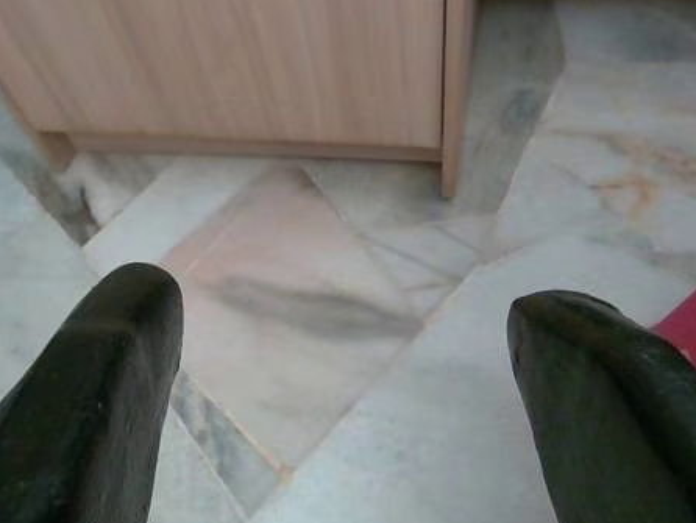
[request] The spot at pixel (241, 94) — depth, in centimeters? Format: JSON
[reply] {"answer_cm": 71.6}
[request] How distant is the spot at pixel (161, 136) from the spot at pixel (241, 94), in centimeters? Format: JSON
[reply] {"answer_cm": 15.6}
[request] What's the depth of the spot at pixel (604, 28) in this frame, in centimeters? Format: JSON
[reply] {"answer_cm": 94.5}
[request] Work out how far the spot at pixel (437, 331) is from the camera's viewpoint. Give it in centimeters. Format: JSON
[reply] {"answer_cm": 71.0}
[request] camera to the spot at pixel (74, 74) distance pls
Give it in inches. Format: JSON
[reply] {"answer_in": 29.0}
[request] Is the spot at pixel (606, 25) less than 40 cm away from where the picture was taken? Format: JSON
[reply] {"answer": false}
